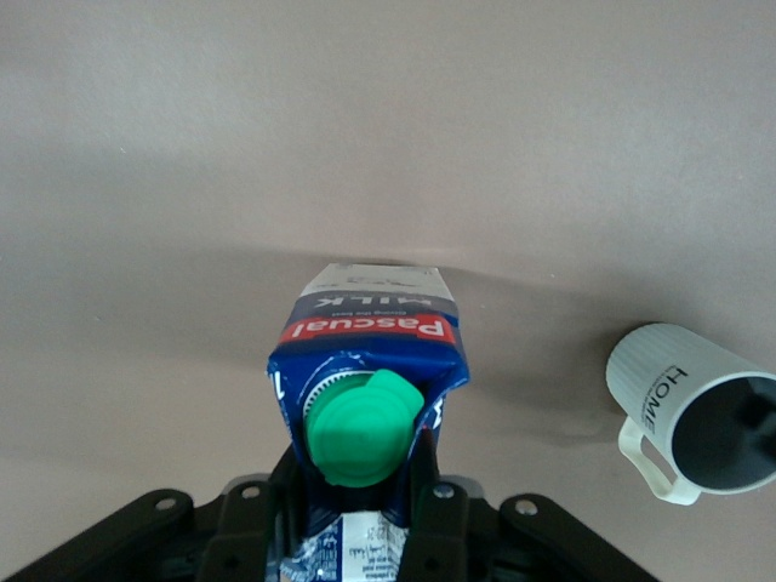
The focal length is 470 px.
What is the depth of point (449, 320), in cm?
16.1
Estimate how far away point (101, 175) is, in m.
0.332
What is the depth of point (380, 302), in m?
0.166
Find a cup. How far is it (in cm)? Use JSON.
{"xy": [685, 391], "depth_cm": 26.9}
